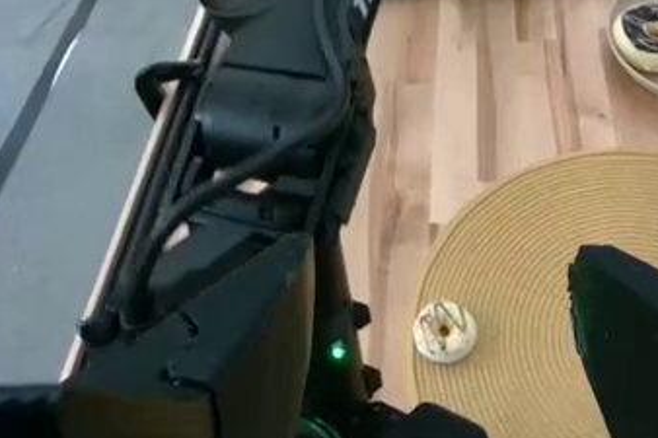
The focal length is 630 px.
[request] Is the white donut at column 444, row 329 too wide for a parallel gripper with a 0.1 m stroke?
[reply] no
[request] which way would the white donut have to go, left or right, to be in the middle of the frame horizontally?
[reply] left
